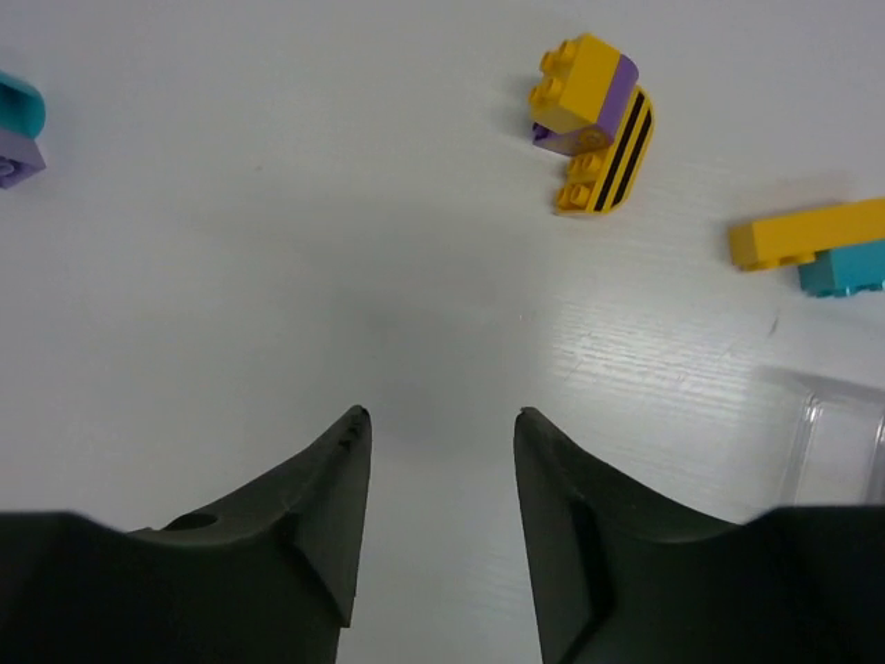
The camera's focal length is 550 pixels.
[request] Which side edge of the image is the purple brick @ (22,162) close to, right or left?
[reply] left
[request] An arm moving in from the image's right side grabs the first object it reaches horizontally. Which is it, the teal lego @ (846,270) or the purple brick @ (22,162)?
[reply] the teal lego
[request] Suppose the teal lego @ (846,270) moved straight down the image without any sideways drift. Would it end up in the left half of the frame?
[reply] no
